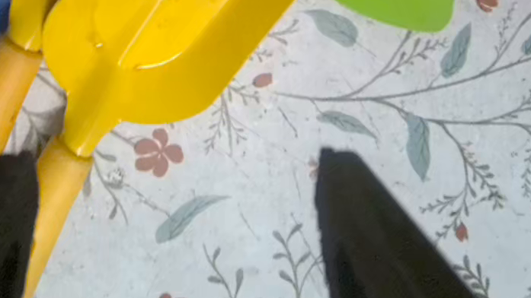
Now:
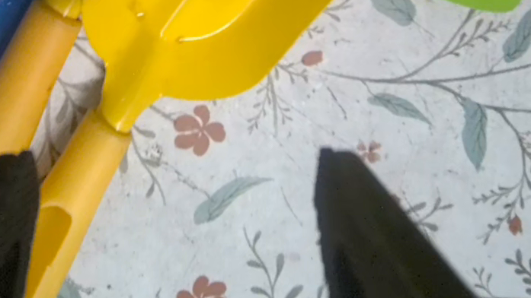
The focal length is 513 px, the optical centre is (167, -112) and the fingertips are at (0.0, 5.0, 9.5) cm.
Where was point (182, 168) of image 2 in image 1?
[143, 190]
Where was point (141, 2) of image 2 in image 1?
[99, 33]
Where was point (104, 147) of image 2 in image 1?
[66, 171]
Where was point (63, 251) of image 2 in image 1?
[29, 273]
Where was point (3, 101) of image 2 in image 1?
out of view
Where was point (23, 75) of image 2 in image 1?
out of view
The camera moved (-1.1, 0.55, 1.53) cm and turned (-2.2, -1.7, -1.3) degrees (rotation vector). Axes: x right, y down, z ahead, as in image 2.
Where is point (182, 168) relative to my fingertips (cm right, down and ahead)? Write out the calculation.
In image 1: (143, 190)
Lens distortion: small
Without the rotation = (143, 190) rotated by (2.2, 1.7, 1.3) degrees = (152, 163)
Parallax in x = 152 - 182 = -30 px
Pixels from centre = 152 - 167 = -15 px
Depth = (focal length * move right - pixels from centre * move ahead) / parallax = (513 * (-1.1) - (-15) * 1.53) / (-30) = (-564.3 - (-22.95)) / (-30) = -541.35 / (-30) = 18.0 cm
Right of the camera ~ 0.5 cm
Down from the camera ~ 9.2 cm
Offset = (right, down, depth) - fingertips = (0.5, 9.2, 18.0) - (0.0, 5.0, 9.5) = (0.5, 4.2, 8.5) cm
If I closed now, would that point be between the fingertips? no
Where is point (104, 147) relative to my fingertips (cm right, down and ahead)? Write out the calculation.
In image 1: (66, 171)
Lens distortion: small
Without the rotation = (66, 171) rotated by (2.2, 1.7, 1.3) degrees = (78, 142)
Parallax in x = 78 - 104 = -26 px
Pixels from centre = 78 - 167 = -89 px
Depth = (focal length * move right - pixels from centre * move ahead) / parallax = (513 * (-1.1) - (-89) * 1.53) / (-26) = (-564.3 - (-136.17)) / (-26) = -428.13 / (-26) = 16.5 cm
Right of the camera ~ -2.0 cm
Down from the camera ~ 7.8 cm
Offset = (right, down, depth) - fingertips = (-2.0, 7.8, 16.5) - (0.0, 5.0, 9.5) = (-2.0, 2.8, 7.0) cm
If I closed now, would that point be between the fingertips? no
